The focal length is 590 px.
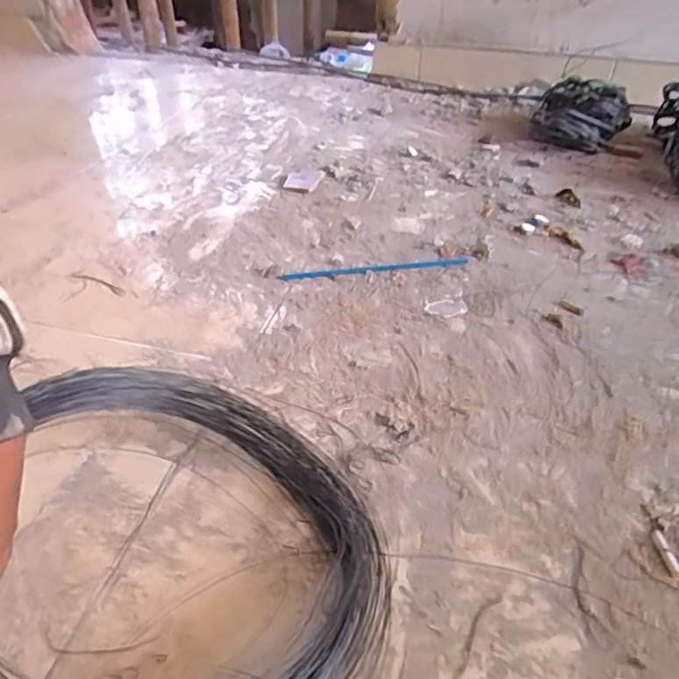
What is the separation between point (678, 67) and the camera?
1.279 m

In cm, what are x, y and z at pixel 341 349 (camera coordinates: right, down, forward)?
(0.3, 1.2, 68.7)

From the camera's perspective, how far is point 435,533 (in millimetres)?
486

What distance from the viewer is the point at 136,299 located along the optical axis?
77.1cm

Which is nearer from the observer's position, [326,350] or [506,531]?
[506,531]

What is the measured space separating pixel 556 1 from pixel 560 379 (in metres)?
1.135

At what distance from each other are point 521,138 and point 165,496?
1050 millimetres

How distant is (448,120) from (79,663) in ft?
4.199

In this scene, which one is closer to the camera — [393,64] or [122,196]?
[122,196]

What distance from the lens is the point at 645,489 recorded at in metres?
0.520

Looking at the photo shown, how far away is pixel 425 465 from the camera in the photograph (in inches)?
21.57

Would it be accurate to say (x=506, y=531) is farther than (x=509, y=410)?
No

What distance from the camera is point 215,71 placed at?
5.557 ft

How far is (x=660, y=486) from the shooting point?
0.521 metres

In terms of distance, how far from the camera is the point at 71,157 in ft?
3.860

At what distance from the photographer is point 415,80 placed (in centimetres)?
157.8

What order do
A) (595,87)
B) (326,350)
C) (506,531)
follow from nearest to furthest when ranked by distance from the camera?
1. (506,531)
2. (326,350)
3. (595,87)

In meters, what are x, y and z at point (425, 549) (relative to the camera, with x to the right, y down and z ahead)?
(0.068, 0.167, 0.471)

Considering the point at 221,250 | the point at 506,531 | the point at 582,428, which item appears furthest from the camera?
the point at 221,250

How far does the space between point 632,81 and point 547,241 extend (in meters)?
0.715

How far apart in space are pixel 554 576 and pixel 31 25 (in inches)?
79.28

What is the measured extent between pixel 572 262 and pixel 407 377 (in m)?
0.355

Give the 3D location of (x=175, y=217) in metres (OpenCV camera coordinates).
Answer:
(-0.268, -0.201, 0.969)
